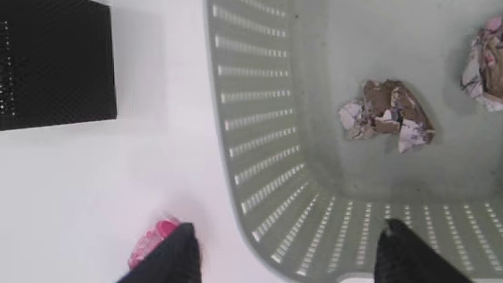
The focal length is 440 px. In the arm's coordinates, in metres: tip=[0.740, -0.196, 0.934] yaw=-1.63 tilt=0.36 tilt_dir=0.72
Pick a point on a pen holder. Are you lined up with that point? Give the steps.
Pen holder: at (54, 54)
Spot straight below the gripper: (341, 144)
Error right in the image ≈ -0.148 m
Error up in the image ≈ 0.050 m
Image right, in the arm's axes = (cos(yaw), sin(yaw)) = (cos(-1.63), sin(-1.63)) = (-0.059, -0.998)
Image up, in the arm's axes = (-sin(yaw), cos(yaw)) = (0.998, -0.059)
Move = error right × image right + error up × image up = -0.148 × (-0.059, -0.998) + 0.050 × (0.998, -0.059) = (0.059, 0.145) m
Target = tip + move = (0.740, -0.196) + (0.059, 0.145) = (0.799, -0.051) m
Length of the move = √(0.059² + 0.145²) = 0.157 m
Lined up (within 0.02 m)? 0.157 ≥ 0.02, so no
